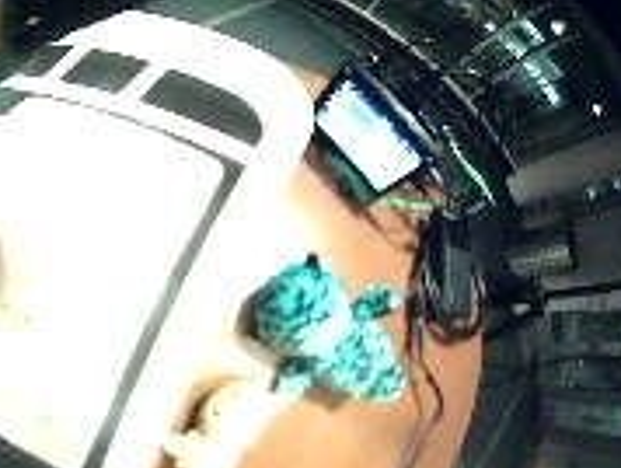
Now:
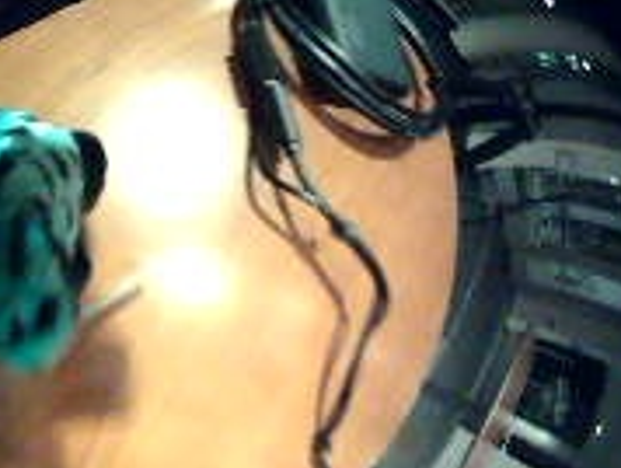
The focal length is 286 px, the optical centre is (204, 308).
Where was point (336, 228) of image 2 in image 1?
[428, 378]
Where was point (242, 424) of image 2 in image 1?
[375, 464]
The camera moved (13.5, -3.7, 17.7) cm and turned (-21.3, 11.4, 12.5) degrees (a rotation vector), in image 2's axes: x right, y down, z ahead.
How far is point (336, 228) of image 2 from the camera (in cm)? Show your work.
Same point in image 1: (428, 378)
Lens distortion: too large to triangulate
Depth by eye ≈ 10.7 cm
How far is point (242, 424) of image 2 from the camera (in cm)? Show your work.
Same point in image 1: (375, 464)
Lens distortion: too large to triangulate
Depth by eye ≈ 14.9 cm
